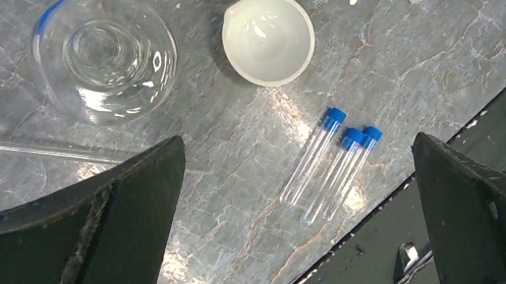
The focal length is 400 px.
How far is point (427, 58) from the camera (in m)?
0.347
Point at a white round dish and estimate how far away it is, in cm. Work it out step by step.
Position in the image: (269, 38)
Edges: (223, 39), (314, 39)
Size in the image = 314 - 223 = 91 px
Physical size ~ 6.4 cm
Depth = focal length * physical size / size in the image = 400 * 6.4 / 91 = 28.1 cm
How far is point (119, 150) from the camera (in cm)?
26.6
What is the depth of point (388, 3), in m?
0.334
